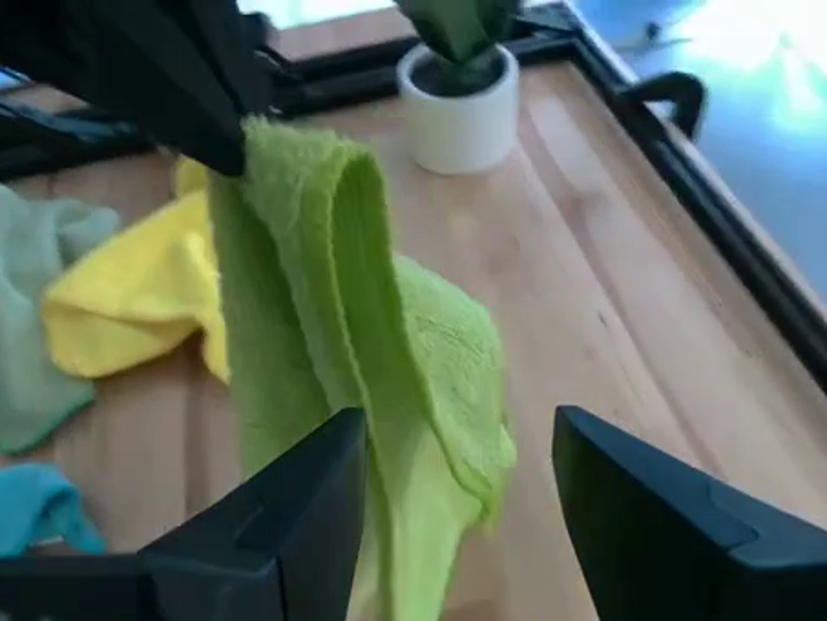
Question: hand lined up w/ the white pot located at (462, 128) to within 30 mm? True or false?
Answer: False.

Question: How much do the fingers need to go left or right to get in line with the yellow cloth located at (130, 302)? (in mm) A rough figure will do.
Answer: Left: 206 mm.

